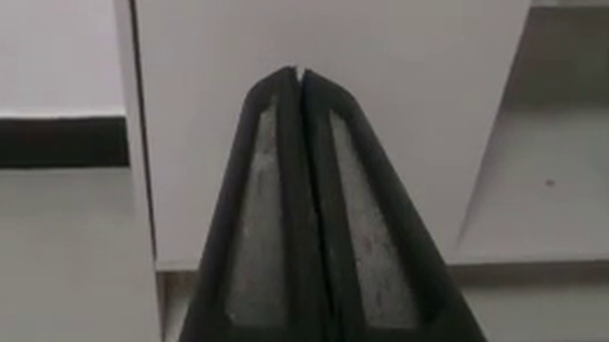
What's farther from the viewpoint: the spot at pixel x=598, y=224 or the spot at pixel x=17, y=138? Use a full sentence. Checking the spot at pixel x=598, y=224 against the spot at pixel x=17, y=138, the farther from the camera turns out to be the spot at pixel x=17, y=138.
Pick the nearer of the spot at pixel x=503, y=75 and the spot at pixel x=61, y=257. Use a full sentence. Between the spot at pixel x=503, y=75 and the spot at pixel x=61, y=257, the one more in the foreground is the spot at pixel x=503, y=75.
Is the spot at pixel x=517, y=1 nearer the camera than the spot at pixel x=87, y=338, or is it the reverse? Use a full sentence. From the camera's viewpoint, the closer of the spot at pixel x=517, y=1 and the spot at pixel x=87, y=338 is the spot at pixel x=517, y=1.
